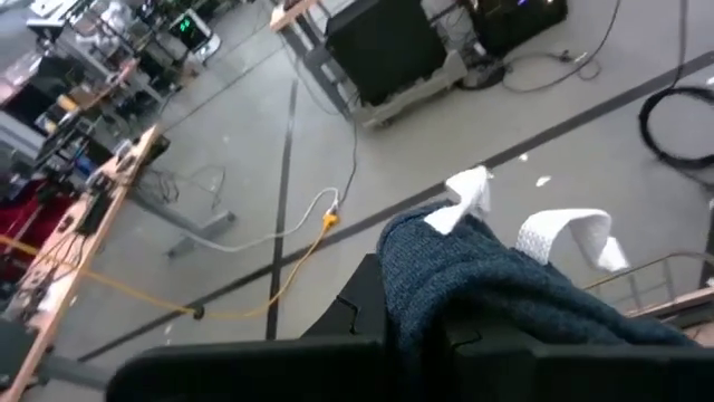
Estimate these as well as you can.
<question>Find the real distance, not the image one, between the spot at pixel (659, 37) and the spot at pixel (124, 360). Give it in feet.</question>
<answer>12.0</answer>
<question>I want to know how far the spot at pixel (659, 37) is from the camera. Give it in feet.</question>
<answer>6.0</answer>
<question>camera to the spot at pixel (346, 29) distance pls
Give it in feet.</question>
<answer>6.7</answer>
<question>the spot at pixel (28, 133) further than 34 feet from cam</question>
<answer>no</answer>
<question>Work out how far the spot at pixel (119, 161) is from the camera's viewpoint. Give it in feet.</question>
<answer>7.9</answer>
<question>What's nearer the camera in this picture, the spot at pixel (58, 97) or the spot at pixel (124, 360)?</question>
<answer>spot at pixel (124, 360)</answer>
<question>What's the depth to the spot at pixel (640, 66) in feet?</question>
<answer>5.8</answer>
<question>If you measured straight from the spot at pixel (28, 133) to the spot at pixel (58, 97) with a ruler, what would you get in feet?</question>
<answer>1.8</answer>
